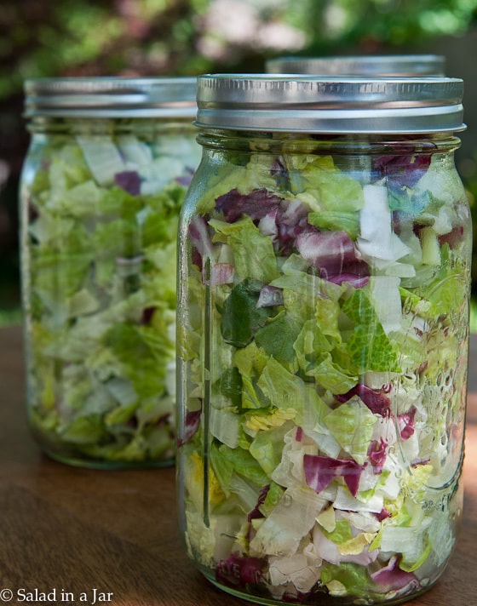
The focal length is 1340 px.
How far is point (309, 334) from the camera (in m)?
0.45
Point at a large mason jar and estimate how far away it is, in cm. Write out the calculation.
Position in the image: (106, 265)
Endpoints: (99, 465), (109, 77)
Apparent size = √((109 − 99)² + (465 − 77)²) = 388 px
Actual size ≈ 17.3 cm
Distance from the camera = focal length × actual size / apparent size = 1340 × 17.3 / 388 = 59.7 cm
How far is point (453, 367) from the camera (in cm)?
48.8
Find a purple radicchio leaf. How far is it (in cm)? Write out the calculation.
Position in the image: (332, 255)
Endpoints: (299, 234), (366, 277)
Apparent size = √((366 − 299)² + (277 − 234)²) = 80 px
Actual size ≈ 2.7 cm
Distance from the camera = focal length × actual size / apparent size = 1340 × 2.7 / 80 = 45.2 cm
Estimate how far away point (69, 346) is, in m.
0.60
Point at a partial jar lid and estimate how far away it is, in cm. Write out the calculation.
Position in the image: (328, 105)
Endpoints: (198, 100), (461, 107)
Apparent size = √((461 − 198)² + (107 − 100)²) = 263 px
Actual size ≈ 8.8 cm
Distance from the camera = focal length × actual size / apparent size = 1340 × 8.8 / 263 = 44.8 cm
